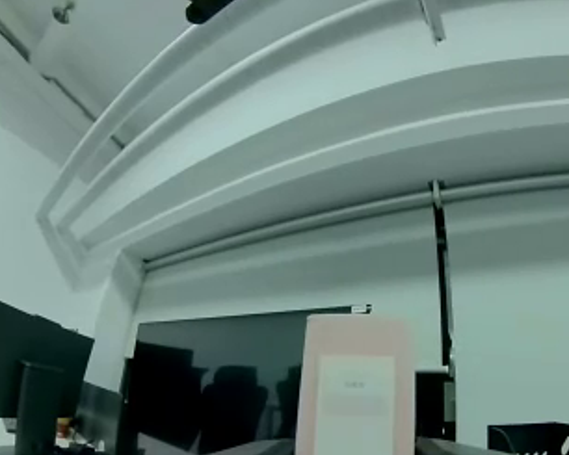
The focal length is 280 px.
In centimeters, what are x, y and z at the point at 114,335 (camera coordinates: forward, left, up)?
(154.9, 104.5, -57.8)

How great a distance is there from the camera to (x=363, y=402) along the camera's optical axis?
0.278 feet

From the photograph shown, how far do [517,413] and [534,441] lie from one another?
1.369ft

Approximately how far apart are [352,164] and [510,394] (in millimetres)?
819

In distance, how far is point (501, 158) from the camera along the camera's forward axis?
71.3 cm

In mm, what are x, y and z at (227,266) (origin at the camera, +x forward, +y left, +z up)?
(1336, 267, -176)

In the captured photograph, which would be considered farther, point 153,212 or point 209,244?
point 153,212

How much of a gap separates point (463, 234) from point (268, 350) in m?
0.687

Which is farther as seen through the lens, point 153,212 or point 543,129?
point 153,212

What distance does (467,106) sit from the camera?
81.1 cm

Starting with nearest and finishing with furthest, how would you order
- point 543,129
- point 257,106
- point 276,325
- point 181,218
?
point 276,325
point 543,129
point 257,106
point 181,218

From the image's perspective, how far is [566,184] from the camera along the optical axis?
62.1cm

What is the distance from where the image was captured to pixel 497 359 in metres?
0.502

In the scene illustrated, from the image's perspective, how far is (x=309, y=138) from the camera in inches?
43.57

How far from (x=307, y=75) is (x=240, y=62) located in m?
0.231

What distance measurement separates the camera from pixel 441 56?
29.55 inches

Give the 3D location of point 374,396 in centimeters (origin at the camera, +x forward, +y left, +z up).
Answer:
(8.5, -3.1, -6.0)

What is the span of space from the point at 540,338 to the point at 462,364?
0.216 metres

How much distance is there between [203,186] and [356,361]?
1447 millimetres

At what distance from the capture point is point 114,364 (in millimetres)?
1483

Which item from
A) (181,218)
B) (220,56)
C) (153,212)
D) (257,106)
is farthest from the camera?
(153,212)

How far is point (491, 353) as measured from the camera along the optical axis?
20.38 inches
